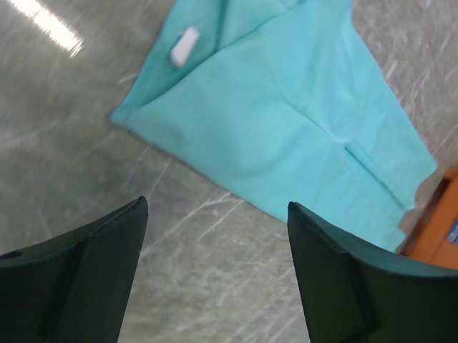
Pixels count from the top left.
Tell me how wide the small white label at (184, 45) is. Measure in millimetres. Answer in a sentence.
The physical width of the small white label at (184, 45) comes out to 15 mm.

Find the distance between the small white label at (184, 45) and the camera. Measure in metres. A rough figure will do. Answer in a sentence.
The small white label at (184, 45) is at a depth of 0.20 m.

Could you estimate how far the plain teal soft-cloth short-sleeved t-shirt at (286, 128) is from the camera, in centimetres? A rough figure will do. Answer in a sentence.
The plain teal soft-cloth short-sleeved t-shirt at (286, 128) has a depth from the camera of 29 cm.

